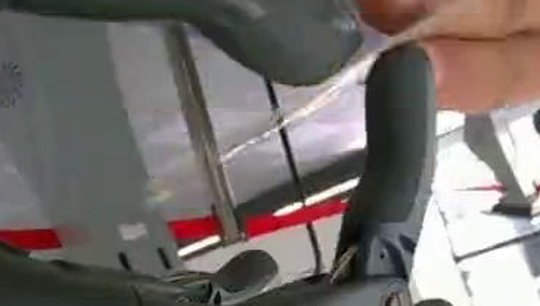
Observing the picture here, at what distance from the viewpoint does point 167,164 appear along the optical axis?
412.0 centimetres

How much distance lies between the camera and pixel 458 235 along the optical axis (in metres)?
6.018

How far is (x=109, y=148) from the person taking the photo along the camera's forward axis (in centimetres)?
128.0

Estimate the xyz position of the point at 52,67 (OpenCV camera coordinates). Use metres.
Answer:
(-0.409, -0.163, 1.257)

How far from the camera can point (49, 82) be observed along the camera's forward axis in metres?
1.243

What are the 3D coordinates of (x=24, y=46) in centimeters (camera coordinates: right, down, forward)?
(-45.8, -20.0, 125.0)

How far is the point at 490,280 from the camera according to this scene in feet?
18.955

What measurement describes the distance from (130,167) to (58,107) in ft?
0.579

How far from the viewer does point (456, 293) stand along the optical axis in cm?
581.4

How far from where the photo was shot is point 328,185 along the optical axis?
550.6 centimetres

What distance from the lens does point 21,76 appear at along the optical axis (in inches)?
49.48

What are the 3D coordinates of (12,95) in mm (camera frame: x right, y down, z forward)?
(-490, -111, 1277)

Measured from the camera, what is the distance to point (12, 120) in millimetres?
1283
